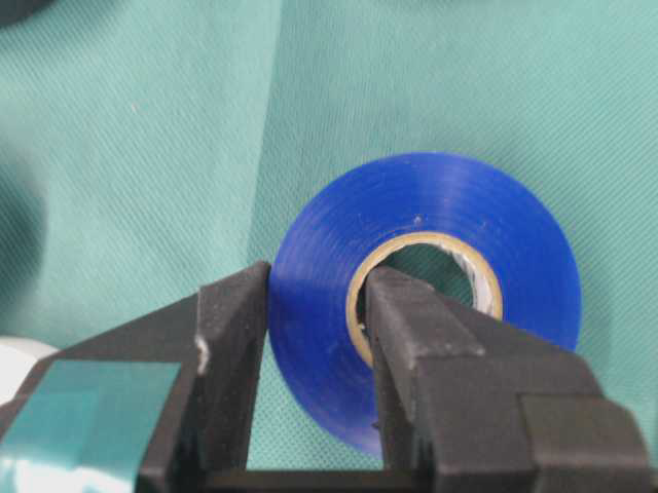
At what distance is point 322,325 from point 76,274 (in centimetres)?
7.6

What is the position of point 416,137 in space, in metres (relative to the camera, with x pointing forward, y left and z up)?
(0.186, -0.026, 0.033)

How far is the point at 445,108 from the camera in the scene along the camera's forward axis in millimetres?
186

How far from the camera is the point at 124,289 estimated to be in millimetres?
185

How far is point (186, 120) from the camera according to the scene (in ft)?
0.614

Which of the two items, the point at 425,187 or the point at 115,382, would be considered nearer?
the point at 115,382

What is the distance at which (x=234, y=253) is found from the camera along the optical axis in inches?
7.29

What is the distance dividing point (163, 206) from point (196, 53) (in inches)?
1.74

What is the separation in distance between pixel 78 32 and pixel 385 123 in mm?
90

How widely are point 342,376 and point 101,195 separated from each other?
87 mm

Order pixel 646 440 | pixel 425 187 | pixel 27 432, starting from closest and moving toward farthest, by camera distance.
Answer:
pixel 27 432 → pixel 425 187 → pixel 646 440

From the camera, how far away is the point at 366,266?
155mm

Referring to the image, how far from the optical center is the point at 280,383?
0.602 ft

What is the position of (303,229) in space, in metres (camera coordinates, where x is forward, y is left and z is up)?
(0.156, 0.005, 0.006)

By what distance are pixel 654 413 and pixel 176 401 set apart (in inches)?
5.85

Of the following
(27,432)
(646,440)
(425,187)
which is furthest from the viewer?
(646,440)

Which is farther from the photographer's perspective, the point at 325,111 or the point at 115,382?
the point at 325,111

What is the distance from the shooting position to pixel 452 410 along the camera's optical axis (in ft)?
0.262

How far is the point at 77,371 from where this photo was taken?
0.084 m

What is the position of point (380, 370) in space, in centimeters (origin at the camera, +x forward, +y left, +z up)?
(12.7, -1.1, -2.2)

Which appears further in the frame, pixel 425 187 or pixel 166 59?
pixel 166 59

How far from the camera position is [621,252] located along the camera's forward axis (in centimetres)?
18.3

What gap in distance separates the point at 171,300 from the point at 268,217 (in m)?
0.035
